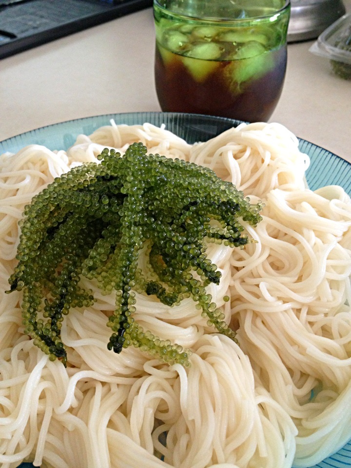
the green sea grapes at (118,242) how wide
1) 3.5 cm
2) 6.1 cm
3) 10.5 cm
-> 3)
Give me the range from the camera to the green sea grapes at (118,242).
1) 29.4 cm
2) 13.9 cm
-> 1)
